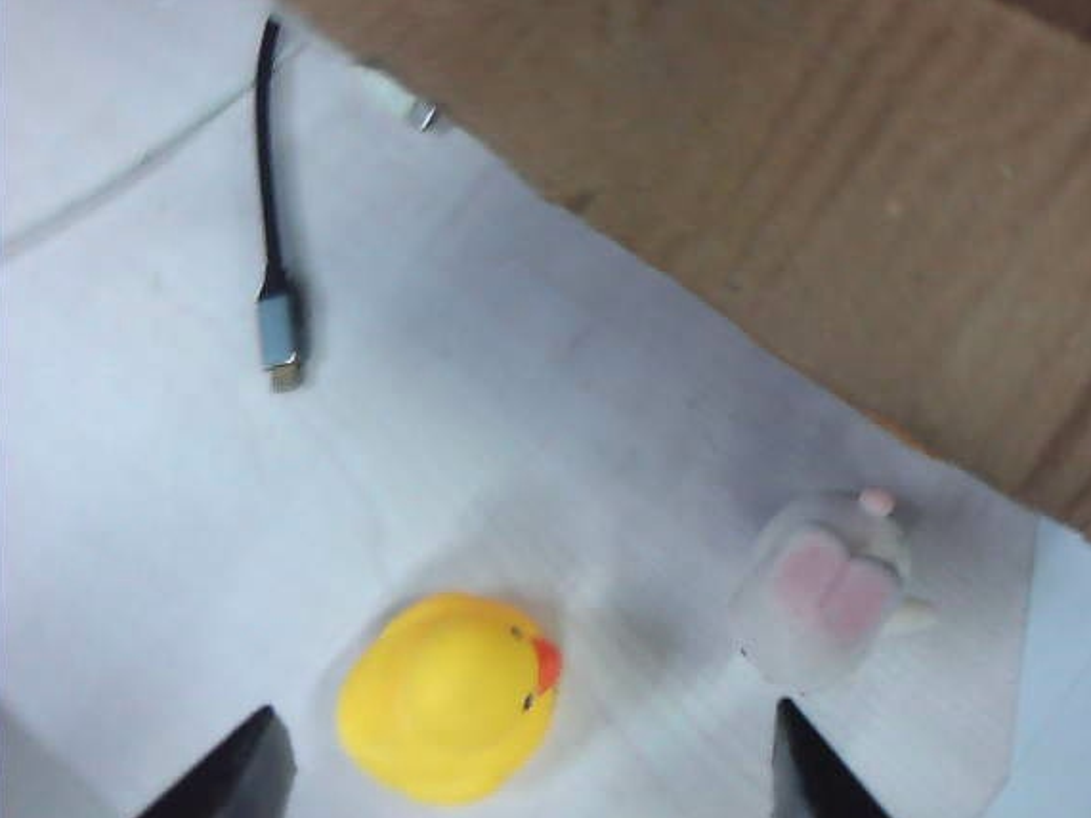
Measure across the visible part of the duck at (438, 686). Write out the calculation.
Physical size ≈ 4.5 cm
Endpoints: (380, 636), (525, 760)
Size in pixels = √((525 − 380)² + (760 − 636)²) = 191 px
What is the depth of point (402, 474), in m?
0.243
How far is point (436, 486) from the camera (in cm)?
24.1
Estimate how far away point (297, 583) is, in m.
0.234
